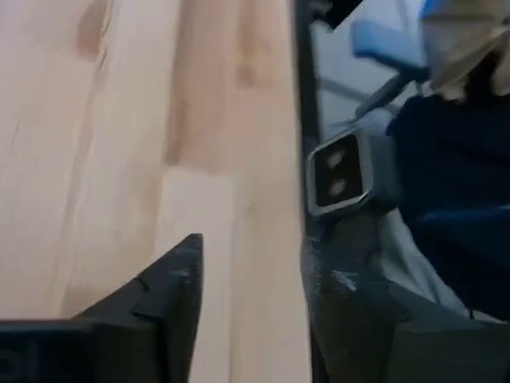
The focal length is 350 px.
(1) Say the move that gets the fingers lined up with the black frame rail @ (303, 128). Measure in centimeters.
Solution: I'd say 5.1 centimetres right and 1.1 centimetres up.
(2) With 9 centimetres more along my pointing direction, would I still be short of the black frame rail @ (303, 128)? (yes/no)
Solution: Yes.
